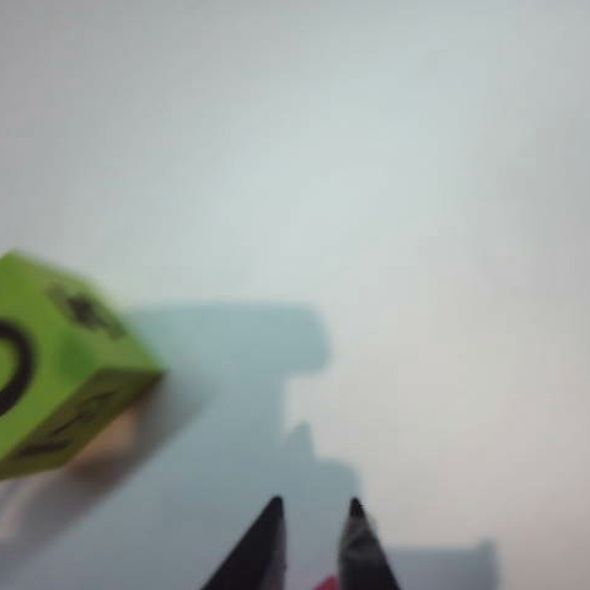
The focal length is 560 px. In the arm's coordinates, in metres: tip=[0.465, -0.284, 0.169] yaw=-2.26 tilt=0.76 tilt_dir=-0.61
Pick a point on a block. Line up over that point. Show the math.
Block: at (57, 365)
Spot straight below the gripper: (368, 476)
Gap right in the picture ≈ -0.092 m
Gap up in the picture ≈ 0.033 m
Picture right, in the arm's axes = (cos(yaw), sin(yaw)) = (cos(-2.26), sin(-2.26)) = (-0.636, -0.772)
Picture up, in the arm's axes = (-sin(yaw), cos(yaw)) = (0.772, -0.636)
Move = gap right × picture right + gap up × picture up = -0.092 × (-0.636, -0.772) + 0.033 × (0.772, -0.636) = (0.084, 0.050) m
Target = tip + move = (0.465, -0.284) + (0.084, 0.050) = (0.549, -0.234) m
Distance to move = √(0.084² + 0.050²) = 0.098 m
Lined up to begin with (within 0.02 m)? 0.098 ≥ 0.02, so no
